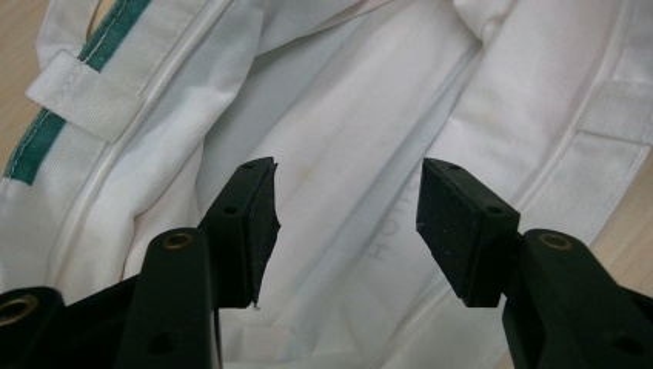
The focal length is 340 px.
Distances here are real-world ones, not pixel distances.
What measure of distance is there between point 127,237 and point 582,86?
0.212 m

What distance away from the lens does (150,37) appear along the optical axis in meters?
0.146

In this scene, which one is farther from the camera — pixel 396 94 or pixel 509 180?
pixel 396 94

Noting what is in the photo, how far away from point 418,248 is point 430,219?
0.043 m

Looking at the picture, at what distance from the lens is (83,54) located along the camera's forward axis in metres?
0.136

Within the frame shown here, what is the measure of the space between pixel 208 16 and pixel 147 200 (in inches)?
3.44

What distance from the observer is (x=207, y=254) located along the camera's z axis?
0.070m

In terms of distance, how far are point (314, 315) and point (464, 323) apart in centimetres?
6.2

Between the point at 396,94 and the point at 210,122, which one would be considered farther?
the point at 396,94

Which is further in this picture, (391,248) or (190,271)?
(391,248)

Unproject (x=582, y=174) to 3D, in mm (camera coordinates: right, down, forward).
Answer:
(105, -4, 136)

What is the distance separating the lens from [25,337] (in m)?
0.053

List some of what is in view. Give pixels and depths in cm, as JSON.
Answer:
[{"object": "rumpled white cloth", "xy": [339, 139], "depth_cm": 19.1}]

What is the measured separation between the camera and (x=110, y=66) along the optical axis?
0.140 metres

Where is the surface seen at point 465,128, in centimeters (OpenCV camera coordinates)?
(7.0, -2.8, 16.8)

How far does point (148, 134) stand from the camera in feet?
0.512

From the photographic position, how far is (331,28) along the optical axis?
212mm

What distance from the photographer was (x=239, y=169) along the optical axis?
0.105 m
